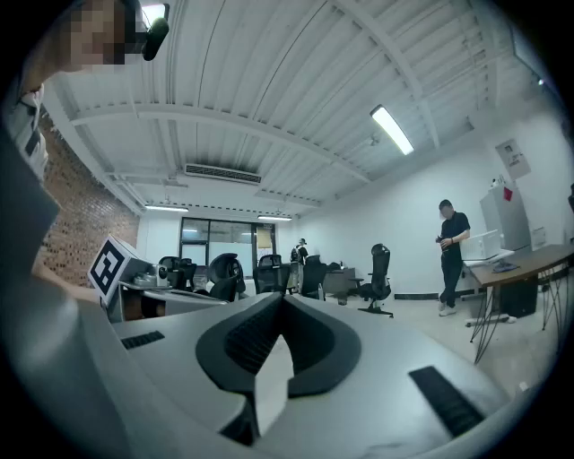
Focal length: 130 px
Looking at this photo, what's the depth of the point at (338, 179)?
Its depth is about 3.04 metres.

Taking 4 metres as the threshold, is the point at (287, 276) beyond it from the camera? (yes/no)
no

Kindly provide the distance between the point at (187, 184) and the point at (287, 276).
It's about 2.43 metres.

